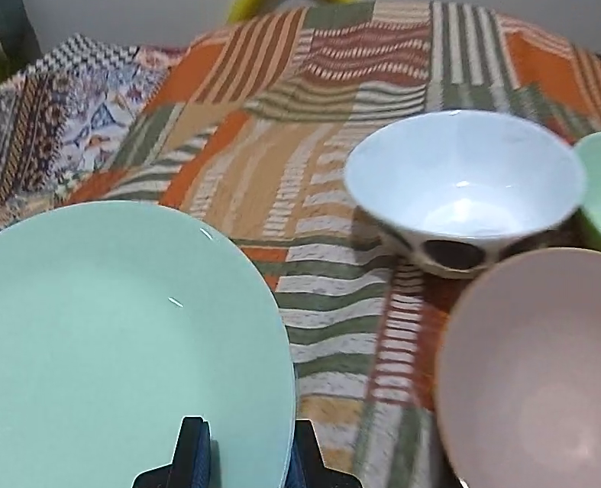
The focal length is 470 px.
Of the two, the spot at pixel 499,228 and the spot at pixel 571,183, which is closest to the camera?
spot at pixel 571,183

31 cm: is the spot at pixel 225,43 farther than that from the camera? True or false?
true

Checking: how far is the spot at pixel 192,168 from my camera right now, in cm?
39.6

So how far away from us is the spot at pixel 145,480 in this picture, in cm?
8.4

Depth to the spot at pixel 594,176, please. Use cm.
27.8

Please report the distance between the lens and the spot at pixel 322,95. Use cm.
51.8

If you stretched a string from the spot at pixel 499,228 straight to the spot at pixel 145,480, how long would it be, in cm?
25.7

